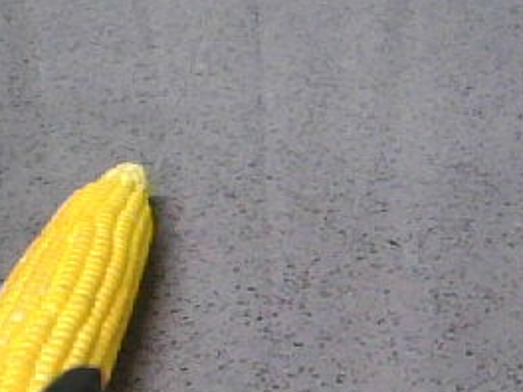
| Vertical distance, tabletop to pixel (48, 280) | 1.8 inches |
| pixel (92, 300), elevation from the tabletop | 1.6 inches |
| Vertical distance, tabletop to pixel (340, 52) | 0.0 inches |
